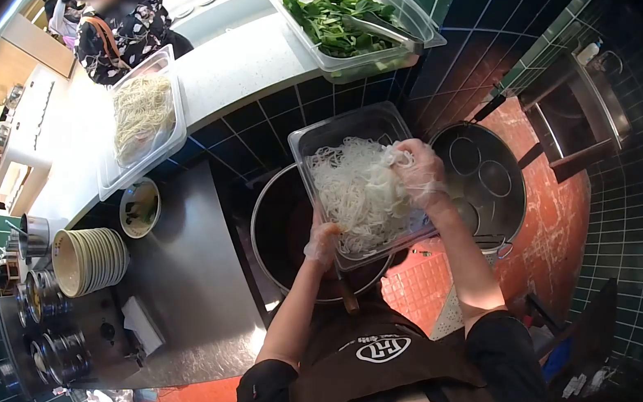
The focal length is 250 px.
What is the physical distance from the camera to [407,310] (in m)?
1.238

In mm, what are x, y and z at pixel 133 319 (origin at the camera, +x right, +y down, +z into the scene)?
(-567, 329, 529)

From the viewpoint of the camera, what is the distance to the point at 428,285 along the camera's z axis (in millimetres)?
1260

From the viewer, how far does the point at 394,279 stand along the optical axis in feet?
4.185

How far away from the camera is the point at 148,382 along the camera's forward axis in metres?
0.523

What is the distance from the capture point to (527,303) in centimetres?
113.9

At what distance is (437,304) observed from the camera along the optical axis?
123.2cm

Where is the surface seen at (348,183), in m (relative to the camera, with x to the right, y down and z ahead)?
(0.061, -0.040, 0.554)

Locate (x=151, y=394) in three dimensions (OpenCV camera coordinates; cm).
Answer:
(-103.4, 110.6, 89.5)

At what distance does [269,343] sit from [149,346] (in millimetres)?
468

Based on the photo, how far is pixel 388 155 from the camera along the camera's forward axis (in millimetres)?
402

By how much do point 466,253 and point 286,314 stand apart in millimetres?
329

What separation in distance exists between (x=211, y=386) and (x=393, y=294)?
1.293 metres

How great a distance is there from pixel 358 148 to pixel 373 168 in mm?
157

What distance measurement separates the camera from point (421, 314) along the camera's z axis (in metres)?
1.228

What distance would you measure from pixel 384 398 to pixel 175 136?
0.506m

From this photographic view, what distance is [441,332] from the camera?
118.9cm
